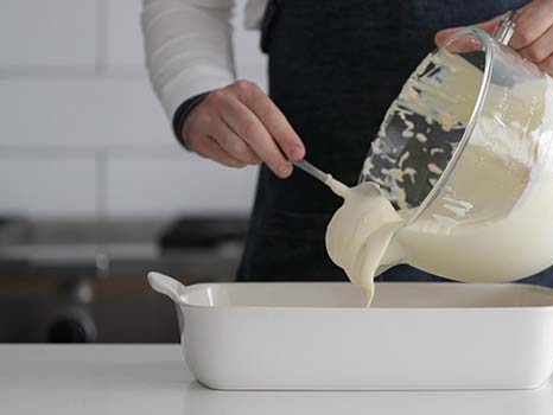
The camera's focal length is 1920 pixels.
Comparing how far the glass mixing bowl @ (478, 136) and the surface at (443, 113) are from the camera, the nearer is the glass mixing bowl @ (478, 136).
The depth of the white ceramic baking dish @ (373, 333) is 1.66 m.
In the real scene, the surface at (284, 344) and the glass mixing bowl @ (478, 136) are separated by 0.25 m, point to point.
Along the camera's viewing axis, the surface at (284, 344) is 1.67 m out.
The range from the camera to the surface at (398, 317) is 1.66 m.
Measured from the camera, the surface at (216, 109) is 1.93 m away.
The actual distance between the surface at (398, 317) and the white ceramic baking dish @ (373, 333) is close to 0.03 m.
